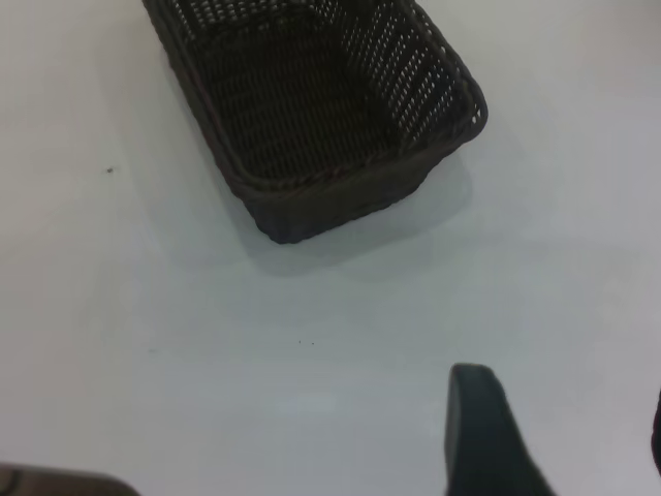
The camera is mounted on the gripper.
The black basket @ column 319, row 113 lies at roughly 56.2 centimetres from the camera.
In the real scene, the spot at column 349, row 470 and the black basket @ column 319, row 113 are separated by 30.6 centimetres, point to point.
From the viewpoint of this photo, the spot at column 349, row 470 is 41.8 centimetres away.
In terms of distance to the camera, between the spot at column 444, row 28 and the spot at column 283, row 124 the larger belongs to the spot at column 444, row 28.
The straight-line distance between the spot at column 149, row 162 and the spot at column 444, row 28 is 32.4 centimetres.
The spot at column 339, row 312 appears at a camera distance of 47.7 centimetres.
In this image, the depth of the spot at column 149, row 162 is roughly 54.7 centimetres.
